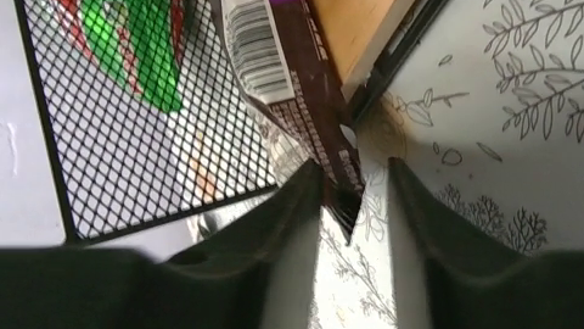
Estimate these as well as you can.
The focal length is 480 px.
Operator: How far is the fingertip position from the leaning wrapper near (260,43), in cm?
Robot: 4.8 cm.
